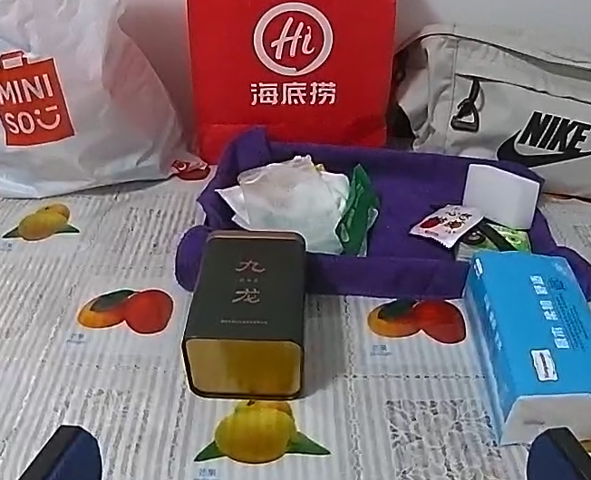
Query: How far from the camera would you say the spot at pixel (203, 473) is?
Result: 0.331 meters
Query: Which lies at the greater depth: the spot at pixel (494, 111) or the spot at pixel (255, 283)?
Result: the spot at pixel (494, 111)
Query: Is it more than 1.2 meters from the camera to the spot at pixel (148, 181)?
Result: no
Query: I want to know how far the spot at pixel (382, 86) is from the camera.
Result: 0.620 meters
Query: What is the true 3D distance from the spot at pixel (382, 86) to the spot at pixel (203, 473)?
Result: 0.464 meters
